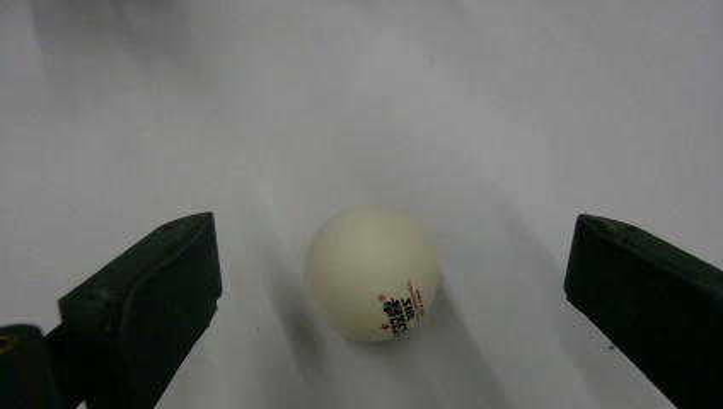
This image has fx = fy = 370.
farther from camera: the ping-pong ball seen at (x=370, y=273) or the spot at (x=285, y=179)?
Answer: The spot at (x=285, y=179), by depth.
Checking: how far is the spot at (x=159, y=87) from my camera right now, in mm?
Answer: Maybe 164 millimetres.
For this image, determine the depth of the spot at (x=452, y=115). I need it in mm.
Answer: Maybe 169 millimetres.
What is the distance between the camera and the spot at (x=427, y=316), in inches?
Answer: About 5.0 inches from the camera.
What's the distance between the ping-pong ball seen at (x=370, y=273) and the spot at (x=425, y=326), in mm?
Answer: I'd say 43 millimetres.
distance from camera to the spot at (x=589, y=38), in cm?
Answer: Its depth is about 20.2 centimetres.
